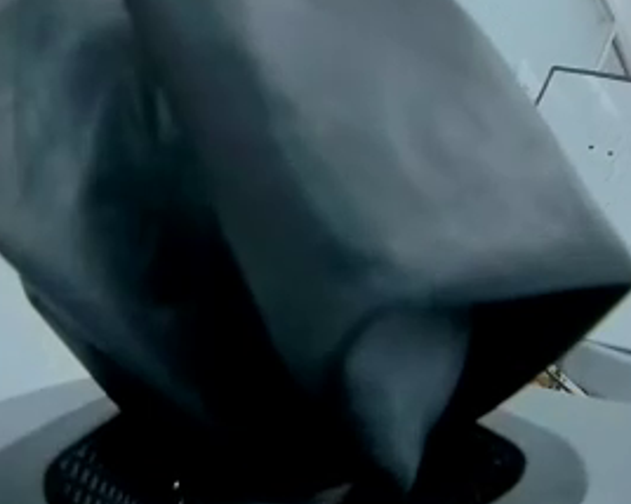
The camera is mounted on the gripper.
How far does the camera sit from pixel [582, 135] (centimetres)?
The distance from the camera to pixel [582, 135] is 105 centimetres.

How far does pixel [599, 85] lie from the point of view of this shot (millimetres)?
The depth of pixel [599, 85] is 1005 millimetres.

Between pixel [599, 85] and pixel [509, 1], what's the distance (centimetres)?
The vector from pixel [599, 85] to pixel [509, 1] has a length of 48 centimetres.

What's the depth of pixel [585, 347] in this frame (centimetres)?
The depth of pixel [585, 347] is 91 centimetres.

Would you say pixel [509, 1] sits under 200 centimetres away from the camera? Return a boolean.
True

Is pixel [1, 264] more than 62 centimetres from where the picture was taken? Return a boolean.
False

